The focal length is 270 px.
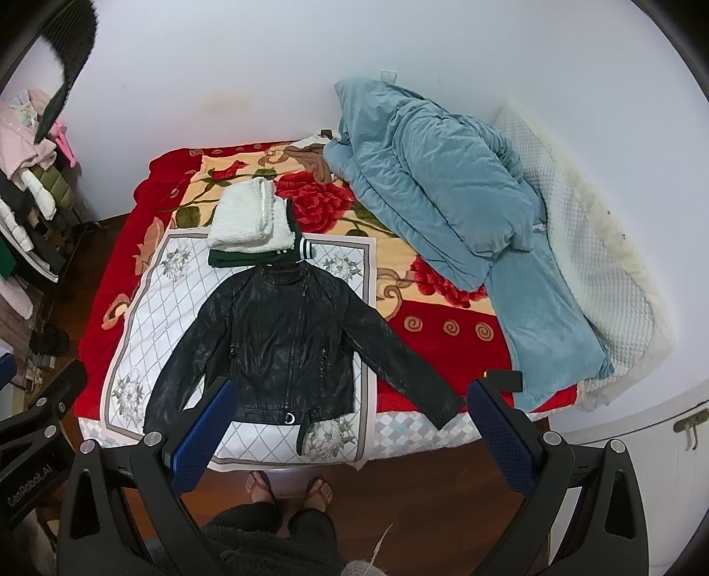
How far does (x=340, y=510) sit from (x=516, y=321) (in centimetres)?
107.3

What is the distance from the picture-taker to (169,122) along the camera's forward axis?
105.7cm

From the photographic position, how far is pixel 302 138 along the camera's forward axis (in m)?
1.37

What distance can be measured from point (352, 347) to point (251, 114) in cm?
134.6

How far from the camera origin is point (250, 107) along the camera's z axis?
3.712ft

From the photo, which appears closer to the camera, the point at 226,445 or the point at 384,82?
the point at 226,445

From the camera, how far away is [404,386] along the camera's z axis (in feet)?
2.47

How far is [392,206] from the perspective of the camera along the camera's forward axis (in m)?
1.02

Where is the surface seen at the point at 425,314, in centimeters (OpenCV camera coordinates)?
(25.7, 4.9, 90.9)

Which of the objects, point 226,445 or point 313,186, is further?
point 313,186

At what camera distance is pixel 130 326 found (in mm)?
714

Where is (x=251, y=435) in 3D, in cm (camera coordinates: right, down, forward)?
(-26.6, 36.2, 62.9)

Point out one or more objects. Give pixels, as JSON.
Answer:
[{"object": "white cabinet", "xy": [643, 465]}]

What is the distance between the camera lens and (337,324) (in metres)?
0.82

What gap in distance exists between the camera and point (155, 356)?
68.2cm

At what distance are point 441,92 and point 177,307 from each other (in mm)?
1645

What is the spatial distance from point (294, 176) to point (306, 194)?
162mm

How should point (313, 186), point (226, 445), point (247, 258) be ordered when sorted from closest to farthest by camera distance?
1. point (226, 445)
2. point (247, 258)
3. point (313, 186)
